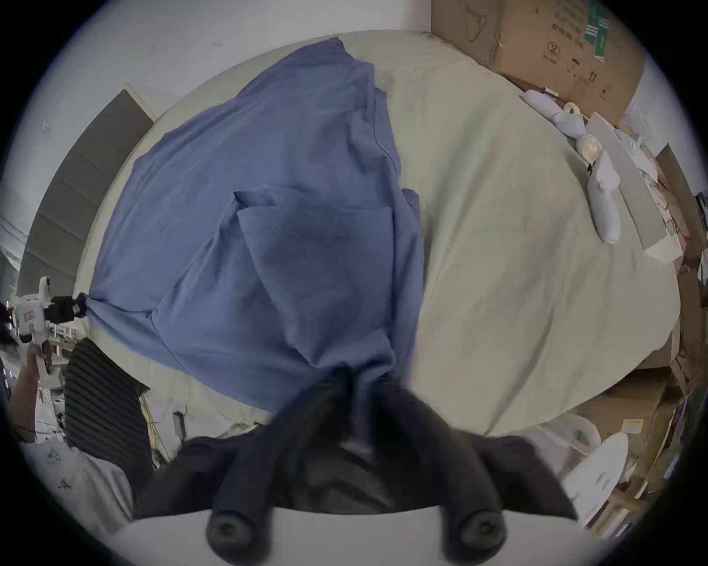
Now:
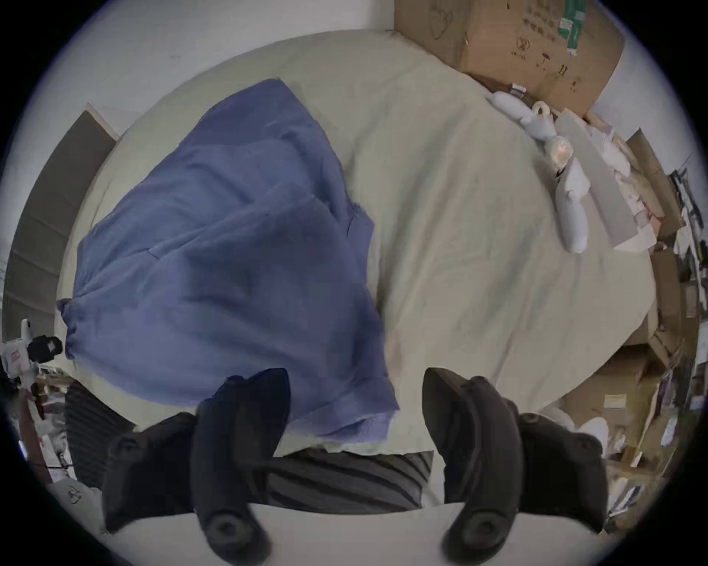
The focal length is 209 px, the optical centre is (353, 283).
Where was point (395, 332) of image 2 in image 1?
[430, 293]
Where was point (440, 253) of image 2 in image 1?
[479, 219]
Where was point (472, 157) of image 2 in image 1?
[507, 140]
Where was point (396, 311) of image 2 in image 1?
[433, 272]
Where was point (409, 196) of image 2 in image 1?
[447, 166]
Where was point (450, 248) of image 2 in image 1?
[489, 217]
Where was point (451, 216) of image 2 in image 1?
[489, 188]
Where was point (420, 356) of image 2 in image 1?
[457, 324]
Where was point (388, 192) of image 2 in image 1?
[427, 161]
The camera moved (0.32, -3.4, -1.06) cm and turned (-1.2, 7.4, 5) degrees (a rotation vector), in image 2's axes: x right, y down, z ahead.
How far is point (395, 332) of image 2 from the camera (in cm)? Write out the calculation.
Same point in image 1: (430, 293)
Lens distortion: small
Without the rotation = (430, 293) rotated by (1.2, -7.4, -5) degrees = (401, 283)
Parallax in y = 283 - 332 = -49 px
Pixels from centre = 283 - 283 = 0 px
Depth = (focal length * move down - pixels from centre * move ahead) / parallax = (209 * (-3.4) - 0 * (-1.06)) / (-49) = (-710.6 - 0) / (-49) = -710.6 / (-49) = 14.5 cm
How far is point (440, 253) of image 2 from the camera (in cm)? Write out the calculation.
Same point in image 1: (479, 219)
Lens distortion: too large to triangulate
Depth by eye: about 15.5 cm
